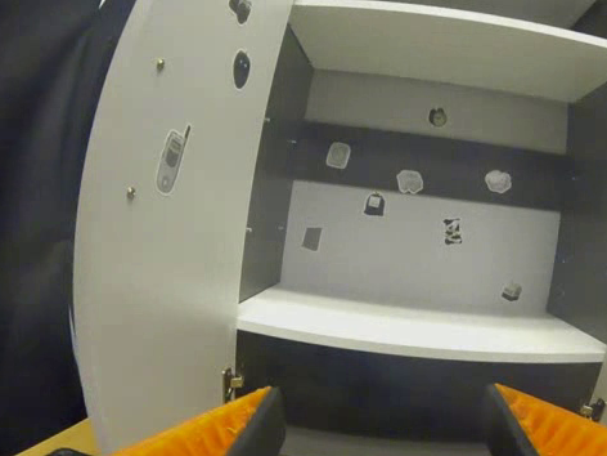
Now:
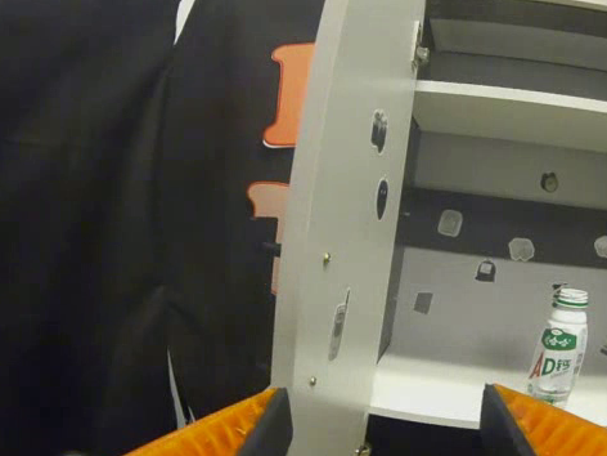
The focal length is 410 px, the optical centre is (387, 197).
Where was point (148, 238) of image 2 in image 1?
[53, 194]
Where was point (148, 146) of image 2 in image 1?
[62, 100]
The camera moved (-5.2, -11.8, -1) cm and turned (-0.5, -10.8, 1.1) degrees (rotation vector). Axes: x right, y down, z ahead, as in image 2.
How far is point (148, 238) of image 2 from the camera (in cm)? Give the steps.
Same point in image 1: (53, 194)
Lens distortion: too large to triangulate
Depth by eye ≈ 89.3 cm
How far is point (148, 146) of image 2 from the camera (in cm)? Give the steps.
Same point in image 1: (62, 100)
Lens distortion: too large to triangulate
Depth by eye ≈ 89.8 cm
